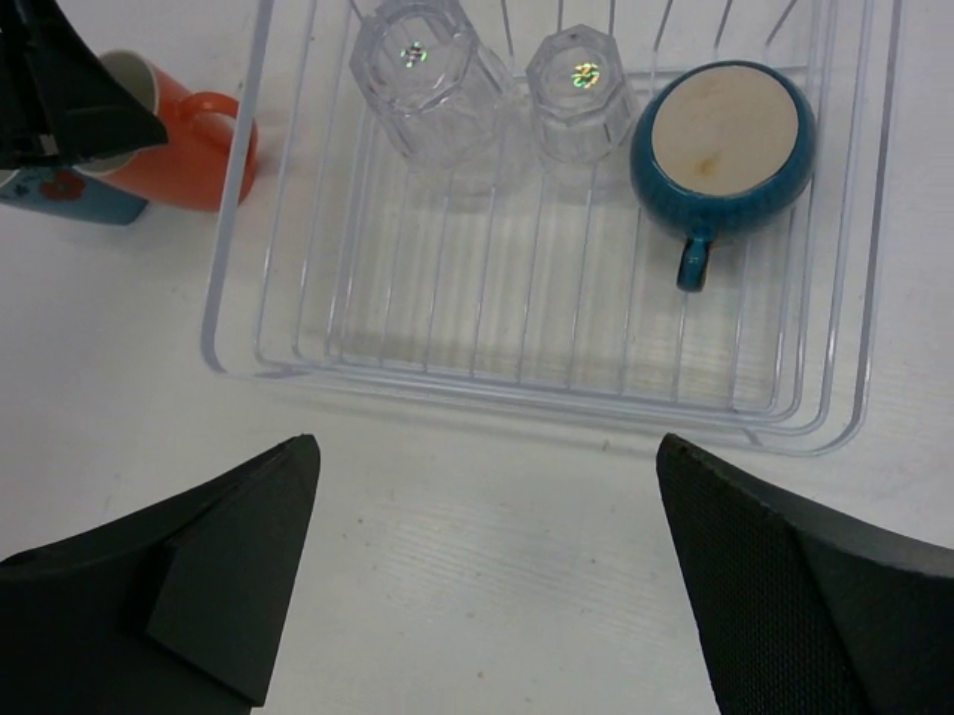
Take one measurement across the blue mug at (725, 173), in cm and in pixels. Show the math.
True size ~ 7.7 cm
Edge pixels: (655, 100), (769, 219)
Size in pixels = sqrt((769 - 655)**2 + (219 - 100)**2) = 165 px
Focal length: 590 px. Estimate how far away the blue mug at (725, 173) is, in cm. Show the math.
Distance = focal length * true size / size in pixels = 590 * 7.7 / 165 = 27.5 cm
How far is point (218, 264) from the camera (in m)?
0.309
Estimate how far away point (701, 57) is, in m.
0.353
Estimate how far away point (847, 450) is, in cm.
30.9
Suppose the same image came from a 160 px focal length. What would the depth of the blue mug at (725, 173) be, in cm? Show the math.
Distance = focal length * true size / size in pixels = 160 * 7.7 / 165 = 7.5 cm
